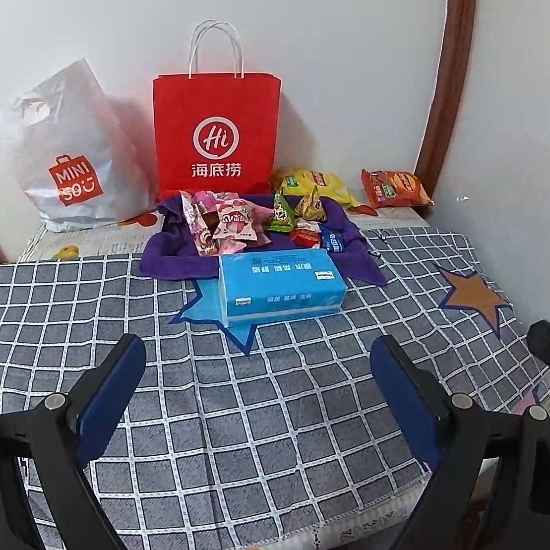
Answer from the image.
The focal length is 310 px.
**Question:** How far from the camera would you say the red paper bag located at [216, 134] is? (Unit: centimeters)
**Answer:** 52.7

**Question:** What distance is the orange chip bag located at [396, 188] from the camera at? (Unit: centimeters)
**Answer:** 70.1

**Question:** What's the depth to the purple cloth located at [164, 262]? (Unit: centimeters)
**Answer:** 42.6

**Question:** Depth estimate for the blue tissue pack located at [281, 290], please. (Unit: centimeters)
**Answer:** 36.5

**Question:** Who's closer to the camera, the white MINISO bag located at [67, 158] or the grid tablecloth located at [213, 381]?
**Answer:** grid tablecloth

